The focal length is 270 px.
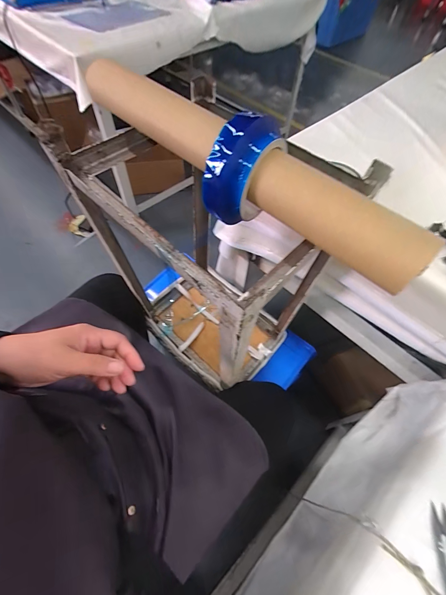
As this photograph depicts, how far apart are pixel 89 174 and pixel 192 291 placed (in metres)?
0.49

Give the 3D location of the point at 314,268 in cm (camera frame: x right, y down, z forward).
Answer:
(17.5, -5.6, 52.1)

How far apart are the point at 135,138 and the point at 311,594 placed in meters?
0.65

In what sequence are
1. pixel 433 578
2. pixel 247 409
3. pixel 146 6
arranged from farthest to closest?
pixel 146 6 > pixel 247 409 > pixel 433 578

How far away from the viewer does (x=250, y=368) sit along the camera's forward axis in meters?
0.71

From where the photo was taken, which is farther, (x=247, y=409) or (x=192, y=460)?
(x=247, y=409)

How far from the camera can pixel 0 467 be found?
0.17 metres

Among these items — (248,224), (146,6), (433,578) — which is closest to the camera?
(433,578)

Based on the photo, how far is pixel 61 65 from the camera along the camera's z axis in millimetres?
868

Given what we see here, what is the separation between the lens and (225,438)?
41.4cm

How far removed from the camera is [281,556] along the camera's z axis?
0.47 m

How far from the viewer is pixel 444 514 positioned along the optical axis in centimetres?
33.5

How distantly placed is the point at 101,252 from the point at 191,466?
1.34 m

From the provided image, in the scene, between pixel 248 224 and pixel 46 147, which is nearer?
pixel 46 147

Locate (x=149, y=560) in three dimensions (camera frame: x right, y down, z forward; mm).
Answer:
(-82, 293, 304)

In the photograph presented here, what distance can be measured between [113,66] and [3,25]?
1.17 metres

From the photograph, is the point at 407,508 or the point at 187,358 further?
the point at 187,358

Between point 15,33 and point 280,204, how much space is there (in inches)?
55.46

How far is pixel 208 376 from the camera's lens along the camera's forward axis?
26.77 inches

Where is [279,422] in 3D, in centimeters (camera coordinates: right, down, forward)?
(14.4, 32.2, 69.9)

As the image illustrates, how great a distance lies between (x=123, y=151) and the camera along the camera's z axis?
41.1 cm

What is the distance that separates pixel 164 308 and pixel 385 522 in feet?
2.12

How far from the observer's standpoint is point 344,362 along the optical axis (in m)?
1.02
